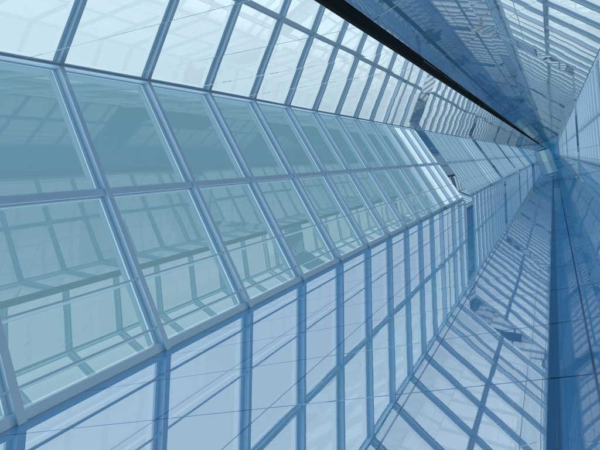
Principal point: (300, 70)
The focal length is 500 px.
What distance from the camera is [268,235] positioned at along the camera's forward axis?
3746 centimetres

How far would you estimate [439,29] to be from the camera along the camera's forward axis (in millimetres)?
8916

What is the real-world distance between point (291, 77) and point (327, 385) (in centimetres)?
761

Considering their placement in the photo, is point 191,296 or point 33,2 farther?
point 191,296

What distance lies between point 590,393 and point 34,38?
6.84m

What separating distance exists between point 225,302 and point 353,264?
34.7 m

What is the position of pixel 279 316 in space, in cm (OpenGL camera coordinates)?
(-28, -329, -664)

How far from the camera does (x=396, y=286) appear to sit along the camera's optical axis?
6482mm

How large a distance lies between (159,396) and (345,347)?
1669 millimetres

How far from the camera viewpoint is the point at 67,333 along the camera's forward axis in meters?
48.4

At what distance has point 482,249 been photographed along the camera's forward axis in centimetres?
772

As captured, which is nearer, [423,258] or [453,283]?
[453,283]

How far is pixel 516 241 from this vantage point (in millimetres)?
7628

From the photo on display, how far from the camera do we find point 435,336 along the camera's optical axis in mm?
3909

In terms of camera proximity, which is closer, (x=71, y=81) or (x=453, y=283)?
(x=453, y=283)

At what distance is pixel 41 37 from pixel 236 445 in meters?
5.51

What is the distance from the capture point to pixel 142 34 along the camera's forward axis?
684cm

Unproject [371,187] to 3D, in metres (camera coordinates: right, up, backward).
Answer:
(4.78, -7.84, -33.32)

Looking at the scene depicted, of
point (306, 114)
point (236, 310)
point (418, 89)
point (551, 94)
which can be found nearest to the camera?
point (236, 310)

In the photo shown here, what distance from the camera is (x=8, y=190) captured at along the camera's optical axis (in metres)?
53.2

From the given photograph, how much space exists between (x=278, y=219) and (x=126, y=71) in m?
30.0

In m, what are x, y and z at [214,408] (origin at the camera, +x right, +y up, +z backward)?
(-0.62, -2.46, -3.60)

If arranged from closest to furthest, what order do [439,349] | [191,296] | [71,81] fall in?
[439,349]
[191,296]
[71,81]
